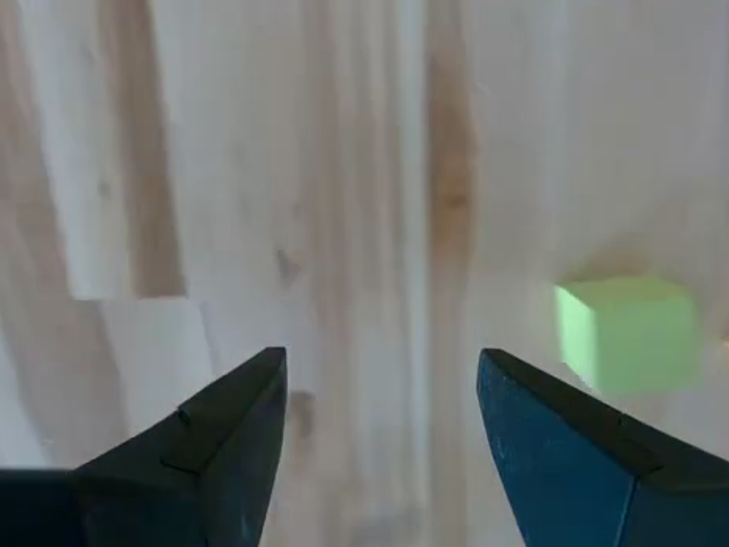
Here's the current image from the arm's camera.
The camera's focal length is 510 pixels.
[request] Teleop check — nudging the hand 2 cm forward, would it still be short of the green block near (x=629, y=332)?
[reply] Yes
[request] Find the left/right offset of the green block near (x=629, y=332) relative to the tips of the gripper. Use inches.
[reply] Right: 3.1 in
